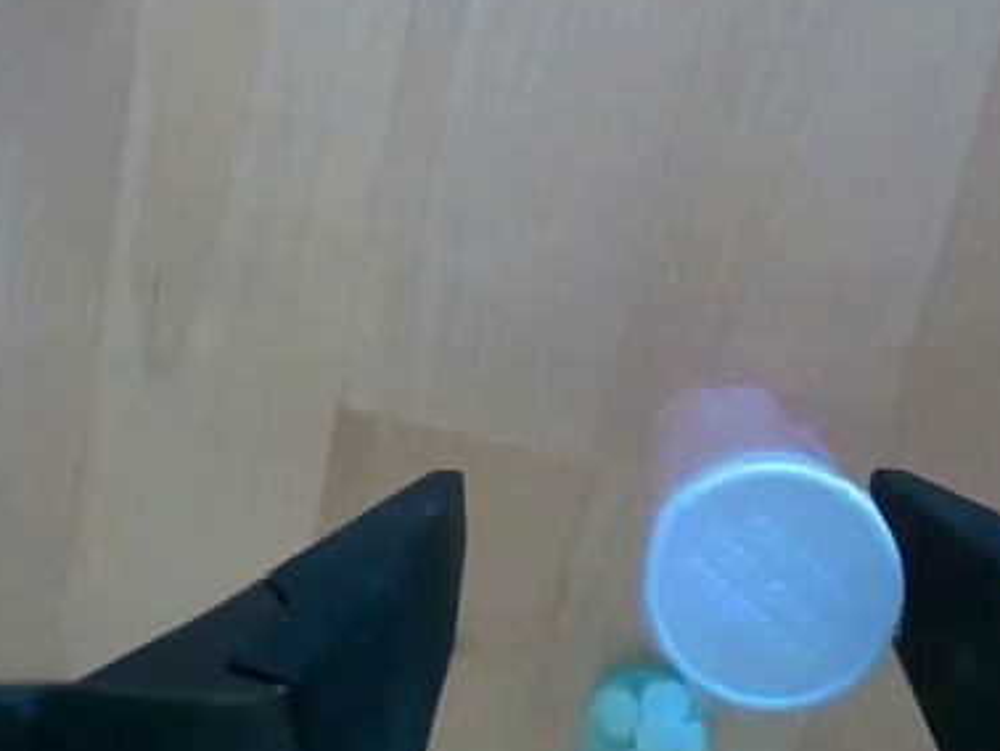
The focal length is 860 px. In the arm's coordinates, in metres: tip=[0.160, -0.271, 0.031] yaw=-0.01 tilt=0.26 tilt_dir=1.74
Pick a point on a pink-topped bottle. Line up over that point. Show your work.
Pink-topped bottle: at (771, 564)
Where the gripper would land: (661, 514)
Gap right in the picture ≈ 0.011 m
Gap up in the picture ≈ -0.001 m
Picture right, in the arm's axes = (cos(yaw), sin(yaw)) = (cos(-0.01), sin(-0.01)) = (1.000, -0.010)
Picture up, in the arm's axes = (-sin(yaw), cos(yaw)) = (0.010, 1.000)
Move = gap right × picture right + gap up × picture up = 0.011 × (1.000, -0.010) + (-0.001) × (0.010, 1.000) = (0.011, -0.001) m
New position = tip + move = (0.160, -0.271) + (0.011, -0.001) = (0.171, -0.272) m
Distance to move = √(0.011² + (-0.001)²) = 0.011 m
Lined up before moving (within 0.02 m)? 0.011 < 0.02, so yes
